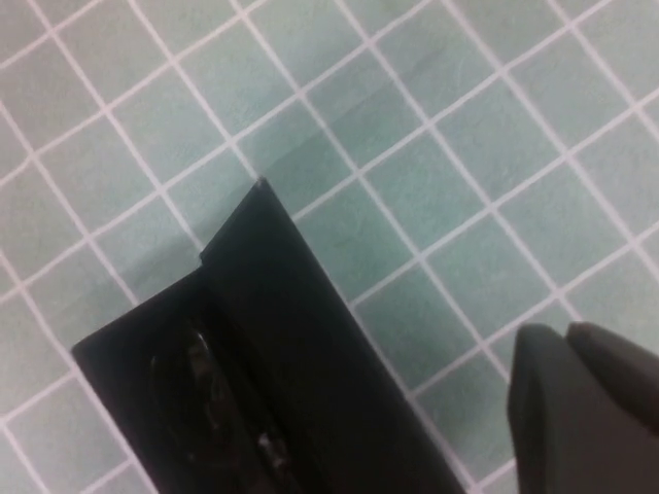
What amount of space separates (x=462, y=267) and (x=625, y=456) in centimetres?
21.5

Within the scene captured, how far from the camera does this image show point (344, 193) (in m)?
0.290

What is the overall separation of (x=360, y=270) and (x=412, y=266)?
2.4 cm

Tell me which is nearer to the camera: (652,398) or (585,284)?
(652,398)

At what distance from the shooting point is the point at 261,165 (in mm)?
293

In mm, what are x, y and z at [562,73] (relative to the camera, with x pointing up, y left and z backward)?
(86, -108, -289)

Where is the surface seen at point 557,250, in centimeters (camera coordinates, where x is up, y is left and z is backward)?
(0.4, -10.4, -28.4)

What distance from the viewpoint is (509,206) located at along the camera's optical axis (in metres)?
0.286

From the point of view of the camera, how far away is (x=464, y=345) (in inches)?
11.15

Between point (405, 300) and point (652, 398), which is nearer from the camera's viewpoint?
point (652, 398)

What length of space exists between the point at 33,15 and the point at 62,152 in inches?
2.76

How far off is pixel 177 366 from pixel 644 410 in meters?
0.195

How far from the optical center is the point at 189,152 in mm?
295

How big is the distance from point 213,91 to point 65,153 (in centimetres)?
7.6

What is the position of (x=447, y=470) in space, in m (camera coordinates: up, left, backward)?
(-0.093, -0.053, -0.277)

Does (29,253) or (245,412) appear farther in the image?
(29,253)

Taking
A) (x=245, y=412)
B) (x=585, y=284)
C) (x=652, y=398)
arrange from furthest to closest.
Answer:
(x=585, y=284)
(x=245, y=412)
(x=652, y=398)

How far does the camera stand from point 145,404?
254mm

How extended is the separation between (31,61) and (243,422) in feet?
0.661

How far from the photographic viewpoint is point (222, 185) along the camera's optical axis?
11.53 inches

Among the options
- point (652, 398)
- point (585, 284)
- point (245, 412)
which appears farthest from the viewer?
point (585, 284)

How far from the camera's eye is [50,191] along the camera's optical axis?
297 mm

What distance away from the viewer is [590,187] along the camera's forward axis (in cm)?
28.4
